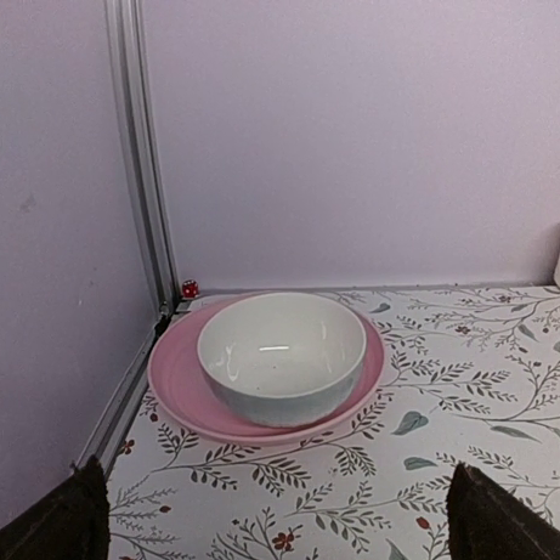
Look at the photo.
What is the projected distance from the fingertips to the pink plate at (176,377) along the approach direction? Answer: 20.1 centimetres.
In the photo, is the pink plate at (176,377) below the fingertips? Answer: No.
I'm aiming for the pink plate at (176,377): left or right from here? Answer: Left.
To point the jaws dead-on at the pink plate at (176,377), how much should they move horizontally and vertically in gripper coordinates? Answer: 8.3 centimetres to the left, then 12.1 centimetres down.
